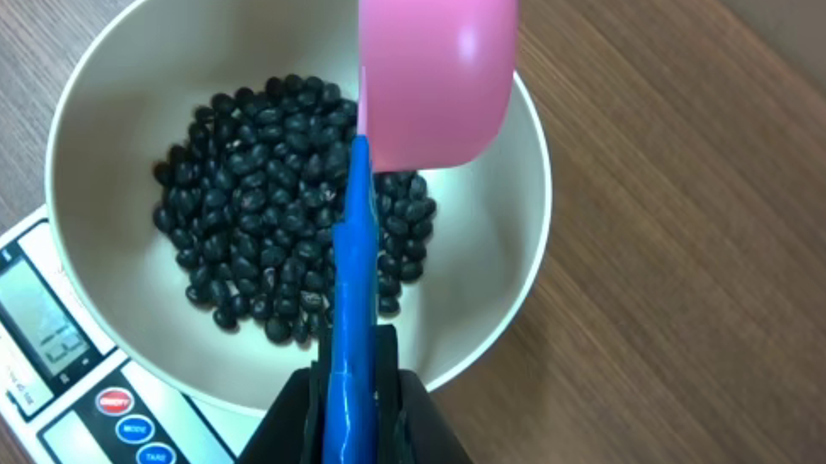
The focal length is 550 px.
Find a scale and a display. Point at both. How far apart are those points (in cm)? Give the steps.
Scale: pixel (126, 441), depth ≈ 22.3 cm
Display: pixel (28, 303), depth ≈ 23.5 cm
Offset in the image plane ≈ 7.2 cm
Depth offset = 23.5 - 22.3 = 1.2 cm
Total distance = √(offset in the image plane² + depth offset²) = √(7.2² + 1.2²) = 7.3 cm
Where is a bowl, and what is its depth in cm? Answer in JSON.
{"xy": [250, 19], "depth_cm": 22.7}
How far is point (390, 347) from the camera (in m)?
0.09
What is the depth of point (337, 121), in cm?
24.6
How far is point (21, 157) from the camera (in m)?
0.27
